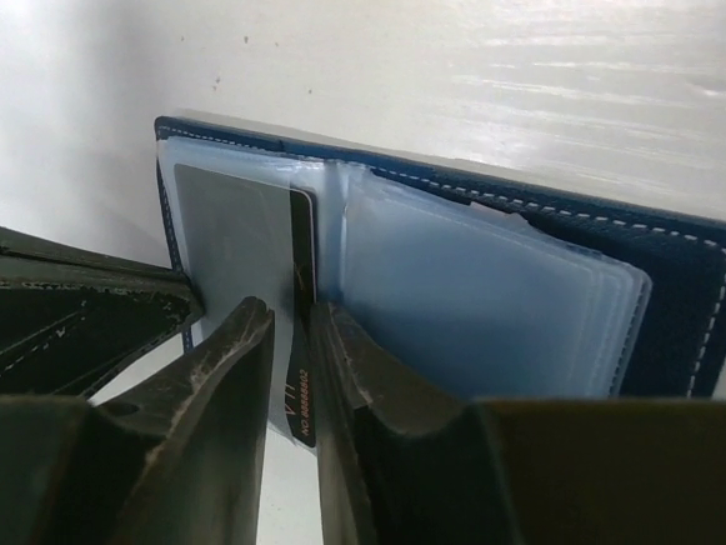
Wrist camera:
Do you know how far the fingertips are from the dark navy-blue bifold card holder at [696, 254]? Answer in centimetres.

My estimate: 9.3 cm.

